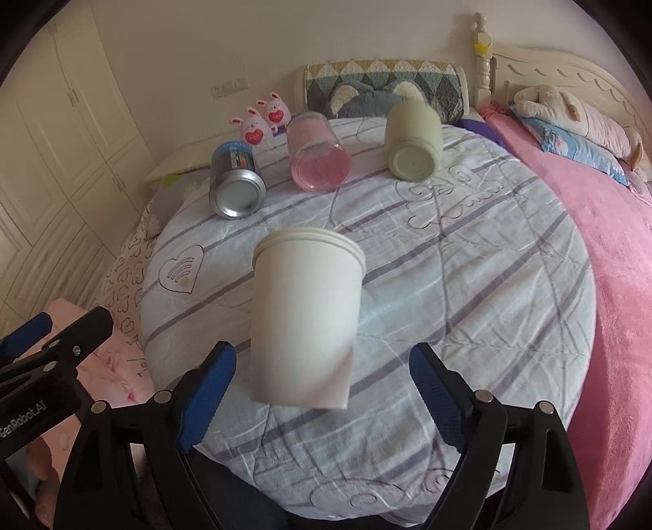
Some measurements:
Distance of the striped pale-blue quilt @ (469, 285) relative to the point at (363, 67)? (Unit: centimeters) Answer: 111 cm
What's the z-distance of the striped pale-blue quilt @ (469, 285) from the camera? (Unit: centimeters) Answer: 17 cm
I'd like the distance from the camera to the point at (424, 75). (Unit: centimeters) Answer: 72 cm
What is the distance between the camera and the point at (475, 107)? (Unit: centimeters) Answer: 81 cm
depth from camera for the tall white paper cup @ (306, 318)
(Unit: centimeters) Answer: 13 cm
